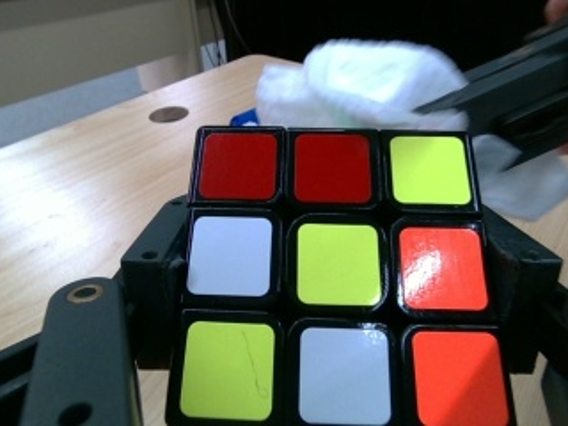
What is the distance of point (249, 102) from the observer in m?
0.505

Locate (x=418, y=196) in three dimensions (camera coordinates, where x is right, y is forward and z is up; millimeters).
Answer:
(28, 81, 4)

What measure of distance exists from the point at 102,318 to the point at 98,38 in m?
1.761

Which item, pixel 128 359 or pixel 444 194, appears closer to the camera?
pixel 128 359

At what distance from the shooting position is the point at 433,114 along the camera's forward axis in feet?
0.332

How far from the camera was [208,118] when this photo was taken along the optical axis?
1.543ft

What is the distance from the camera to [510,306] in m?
0.073

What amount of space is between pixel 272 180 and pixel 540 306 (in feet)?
0.191

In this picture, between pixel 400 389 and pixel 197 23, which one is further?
pixel 197 23

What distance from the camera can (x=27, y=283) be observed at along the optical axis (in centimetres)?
26.5

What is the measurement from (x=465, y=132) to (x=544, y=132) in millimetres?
19

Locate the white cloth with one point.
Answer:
(384,80)

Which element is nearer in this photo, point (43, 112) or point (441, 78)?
point (441, 78)

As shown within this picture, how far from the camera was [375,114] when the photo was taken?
10.8 cm

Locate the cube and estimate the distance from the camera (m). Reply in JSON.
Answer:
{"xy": [336, 274], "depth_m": 0.078}

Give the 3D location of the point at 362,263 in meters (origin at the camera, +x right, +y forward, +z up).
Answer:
(0.016, 0.078, -0.010)

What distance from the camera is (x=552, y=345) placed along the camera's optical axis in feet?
0.232

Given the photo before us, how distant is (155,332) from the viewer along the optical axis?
76 mm

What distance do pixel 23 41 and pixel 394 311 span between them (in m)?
1.671
